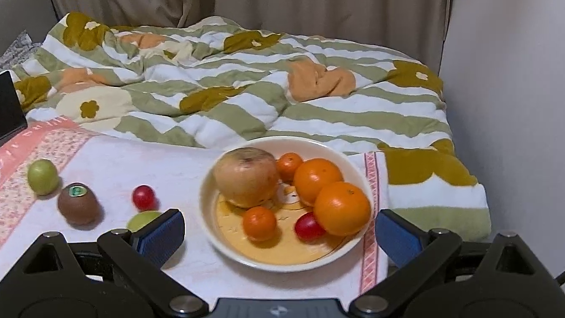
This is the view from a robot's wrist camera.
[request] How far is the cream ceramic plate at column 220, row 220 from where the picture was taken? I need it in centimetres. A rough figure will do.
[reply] About 35 cm.
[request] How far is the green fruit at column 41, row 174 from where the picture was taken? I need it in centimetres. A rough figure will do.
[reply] About 35 cm.
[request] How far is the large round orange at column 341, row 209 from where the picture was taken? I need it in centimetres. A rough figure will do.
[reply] About 29 cm.
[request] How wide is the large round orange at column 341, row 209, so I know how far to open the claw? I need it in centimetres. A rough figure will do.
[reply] Just about 5 cm.
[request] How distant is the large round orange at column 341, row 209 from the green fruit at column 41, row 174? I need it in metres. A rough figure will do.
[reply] Approximately 0.39 m.
